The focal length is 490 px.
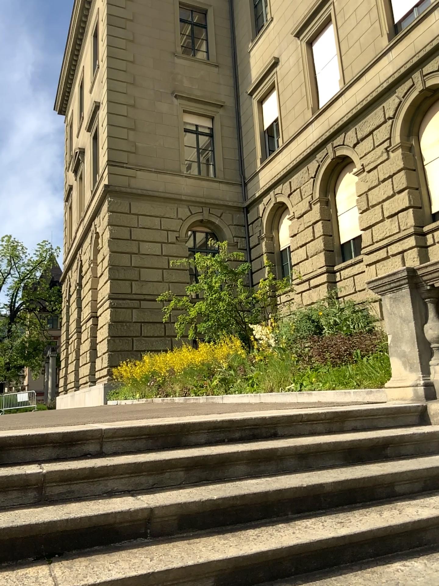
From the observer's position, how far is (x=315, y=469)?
2.65 m

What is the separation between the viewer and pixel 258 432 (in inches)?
118

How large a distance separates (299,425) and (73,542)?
5.36 feet

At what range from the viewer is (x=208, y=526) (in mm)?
2125

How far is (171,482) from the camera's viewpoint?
2328 mm

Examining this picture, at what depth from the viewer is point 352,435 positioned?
120 inches

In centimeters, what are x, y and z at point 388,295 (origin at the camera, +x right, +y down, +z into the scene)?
(145, 7, 416)

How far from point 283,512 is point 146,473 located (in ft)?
2.26

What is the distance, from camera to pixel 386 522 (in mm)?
2189

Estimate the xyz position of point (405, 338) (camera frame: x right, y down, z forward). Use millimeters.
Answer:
(1548, 432, 4051)

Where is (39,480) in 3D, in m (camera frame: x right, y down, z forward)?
(-0.83, 0.90, 2.25)

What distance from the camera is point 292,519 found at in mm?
2199

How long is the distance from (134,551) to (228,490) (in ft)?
1.84

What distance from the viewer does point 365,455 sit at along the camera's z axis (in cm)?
290

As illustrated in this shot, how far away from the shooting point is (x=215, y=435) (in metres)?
2.89
